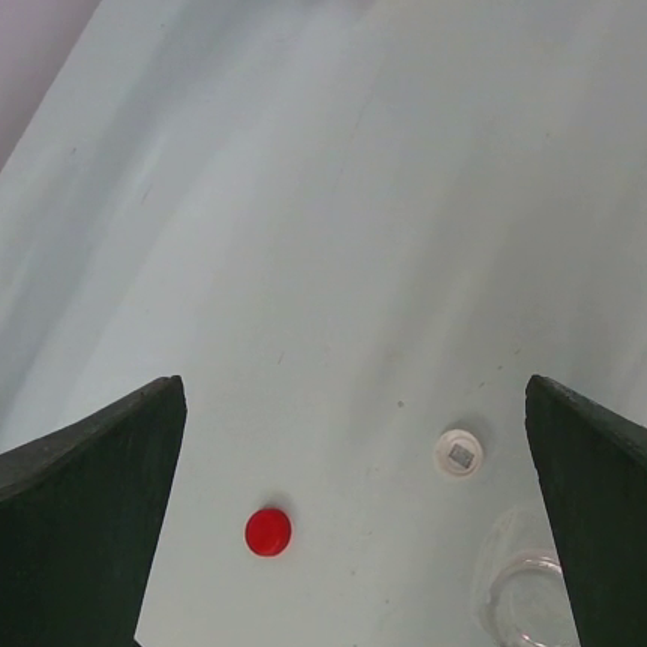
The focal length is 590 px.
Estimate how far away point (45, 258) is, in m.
0.61
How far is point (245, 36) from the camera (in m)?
0.58
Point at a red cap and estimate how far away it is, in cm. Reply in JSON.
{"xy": [269, 527], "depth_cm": 41.1}
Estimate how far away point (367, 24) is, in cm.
51.8
